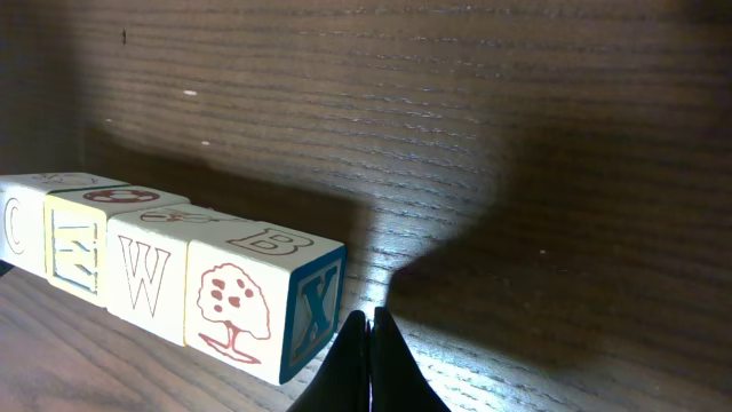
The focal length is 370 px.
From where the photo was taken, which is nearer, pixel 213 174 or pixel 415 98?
pixel 415 98

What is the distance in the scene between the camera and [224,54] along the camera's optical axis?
0.116 m

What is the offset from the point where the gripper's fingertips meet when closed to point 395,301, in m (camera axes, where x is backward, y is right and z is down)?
(-0.009, 0.009, -0.008)

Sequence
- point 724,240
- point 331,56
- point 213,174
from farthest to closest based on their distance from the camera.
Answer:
point 213,174
point 331,56
point 724,240

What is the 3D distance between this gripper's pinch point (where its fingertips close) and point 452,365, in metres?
0.026

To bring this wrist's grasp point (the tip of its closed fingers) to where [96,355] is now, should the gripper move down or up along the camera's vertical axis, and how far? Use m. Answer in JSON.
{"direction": "down", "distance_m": 0.033}

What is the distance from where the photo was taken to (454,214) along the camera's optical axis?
94 millimetres

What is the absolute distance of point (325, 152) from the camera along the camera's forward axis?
106 millimetres

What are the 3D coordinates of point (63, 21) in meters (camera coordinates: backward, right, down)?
(-0.145, -0.118, -0.072)

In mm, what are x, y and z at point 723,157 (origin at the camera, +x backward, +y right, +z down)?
(-72, 71, -9)

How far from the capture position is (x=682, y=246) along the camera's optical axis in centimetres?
7.6

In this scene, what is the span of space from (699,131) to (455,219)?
52 millimetres

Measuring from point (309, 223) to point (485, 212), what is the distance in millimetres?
51

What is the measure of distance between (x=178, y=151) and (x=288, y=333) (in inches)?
3.15

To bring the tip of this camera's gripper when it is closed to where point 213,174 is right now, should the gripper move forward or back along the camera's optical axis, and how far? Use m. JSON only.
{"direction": "forward", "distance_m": 0.029}

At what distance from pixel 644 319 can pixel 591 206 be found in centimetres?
2.7

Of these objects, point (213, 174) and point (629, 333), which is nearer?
point (629, 333)

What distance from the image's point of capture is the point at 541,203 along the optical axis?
8.6 cm

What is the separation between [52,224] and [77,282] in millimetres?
19

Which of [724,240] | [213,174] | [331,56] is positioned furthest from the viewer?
[213,174]

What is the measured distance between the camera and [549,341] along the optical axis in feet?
0.292

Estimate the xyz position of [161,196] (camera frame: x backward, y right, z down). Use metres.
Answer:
(-0.128, -0.070, -0.003)

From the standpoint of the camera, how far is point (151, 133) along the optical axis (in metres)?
0.133

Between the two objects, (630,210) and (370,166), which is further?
(370,166)

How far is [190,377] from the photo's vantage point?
14.2cm

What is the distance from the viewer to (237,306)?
3.43 inches

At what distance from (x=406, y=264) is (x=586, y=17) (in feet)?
0.230
